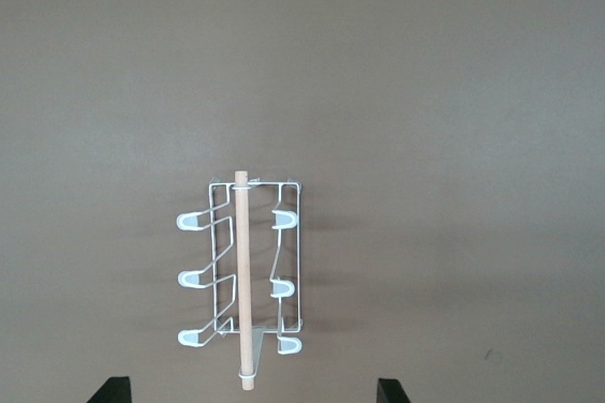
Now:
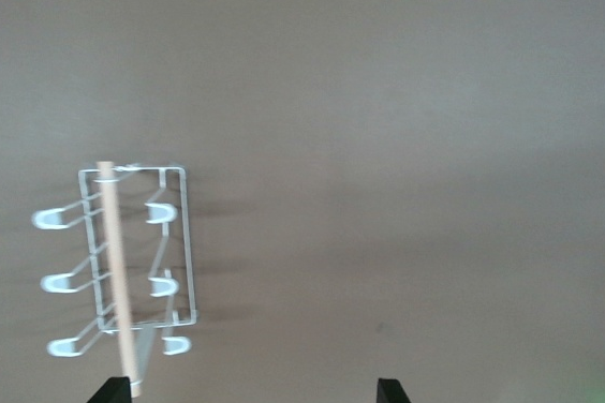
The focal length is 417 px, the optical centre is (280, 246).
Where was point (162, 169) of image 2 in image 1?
[280, 184]
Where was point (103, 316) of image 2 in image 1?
[217, 318]
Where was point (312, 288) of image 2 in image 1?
[418, 307]
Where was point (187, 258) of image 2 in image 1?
[298, 269]
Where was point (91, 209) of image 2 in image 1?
[215, 219]
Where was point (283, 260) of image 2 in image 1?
[390, 277]
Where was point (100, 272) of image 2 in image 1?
[217, 277]
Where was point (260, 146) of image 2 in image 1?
[372, 164]
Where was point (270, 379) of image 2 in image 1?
[370, 396]
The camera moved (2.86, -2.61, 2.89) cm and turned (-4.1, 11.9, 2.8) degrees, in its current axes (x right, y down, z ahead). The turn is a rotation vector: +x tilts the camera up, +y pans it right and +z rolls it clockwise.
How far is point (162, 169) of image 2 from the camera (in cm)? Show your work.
Match in image 1: (280, 184)
Lens distortion: small
With the camera's turn undone = (280, 184) rotated by (4.1, -11.9, -2.8) degrees = (188, 153)
Shift in x = 188 - 162 = 26 px
Pixels from centre = 188 - 280 = -92 px
Depth = (focal length * move right - pixels from centre * move ahead) / shift = (417 * 2.86 - (-92) * 2.89) / 26 = (1192.62 - (-265.88)) / 26 = 1458.5 / 26 = 56.1 cm
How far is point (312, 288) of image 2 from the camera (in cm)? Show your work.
Match in image 1: (418, 307)
Lens distortion: small
With the camera's turn undone = (418, 307) rotated by (4.1, -11.9, -2.8) degrees = (328, 270)
Shift in y = 270 - 288 = -18 px
Pixels from centre = 270 - 246 = 24 px
Depth = (focal length * move down - pixels from centre * move ahead) / shift = (417 * (-2.61) - 24 * 2.89) / (-18) = (-1088.37 - 69.36) / (-18) = -1157.73 / (-18) = 64.3 cm
